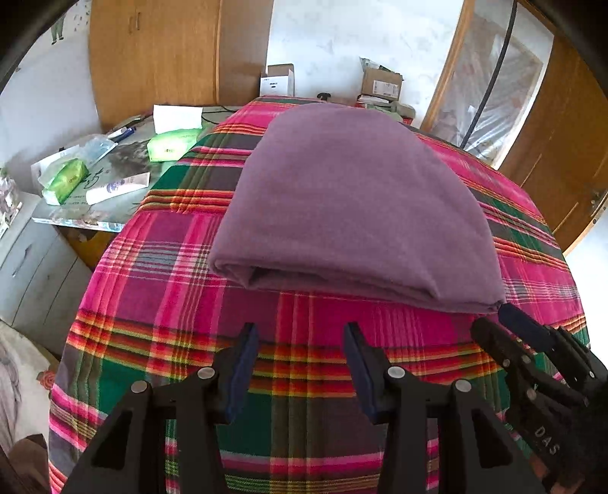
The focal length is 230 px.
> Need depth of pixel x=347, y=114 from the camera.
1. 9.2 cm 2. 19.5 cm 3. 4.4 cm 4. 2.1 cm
2
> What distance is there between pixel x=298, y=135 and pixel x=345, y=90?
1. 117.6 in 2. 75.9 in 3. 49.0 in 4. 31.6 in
3
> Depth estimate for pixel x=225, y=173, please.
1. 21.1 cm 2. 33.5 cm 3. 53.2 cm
1
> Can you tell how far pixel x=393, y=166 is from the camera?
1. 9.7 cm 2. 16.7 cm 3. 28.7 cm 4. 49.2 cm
2
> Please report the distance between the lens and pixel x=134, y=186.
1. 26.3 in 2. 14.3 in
2
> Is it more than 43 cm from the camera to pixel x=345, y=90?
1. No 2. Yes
2
